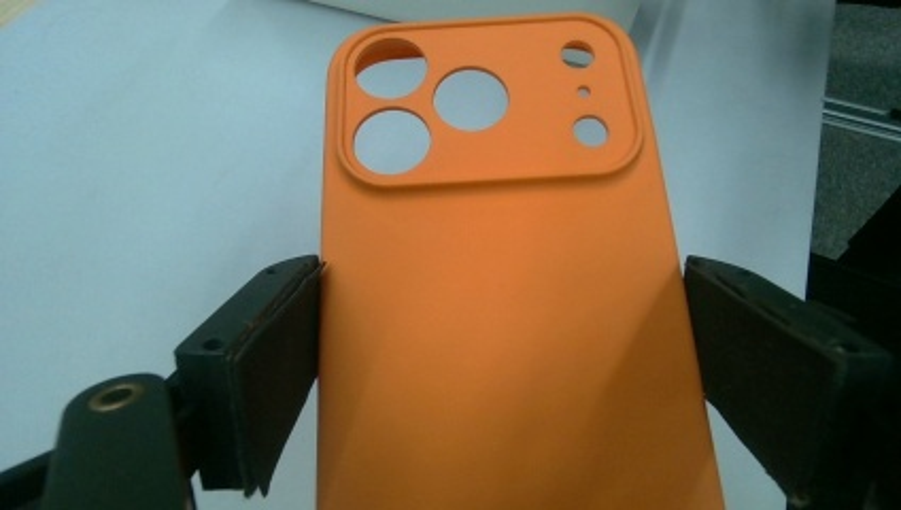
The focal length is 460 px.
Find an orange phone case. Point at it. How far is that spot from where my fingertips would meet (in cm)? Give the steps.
Where the fingertips would meet: at (490, 285), depth ≈ 11.4 cm
Orange phone case: at (511, 398), depth ≈ 7.9 cm
Ahead = object depth - fingertip depth = 7.9 - 11.4 = -3.5 cm
Right of the fingertips ≈ 0.1 cm
Down from the fingertips ≈ 1.7 cm
Straight-line distance = sqrt(ahead^2 + right^2 + down^2) = sqrt((-3.5)^2 + 0.1^2 + 1.7^2) = 3.9 cm
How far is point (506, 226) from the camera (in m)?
0.088
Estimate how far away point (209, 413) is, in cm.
6.1
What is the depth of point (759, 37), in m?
0.272
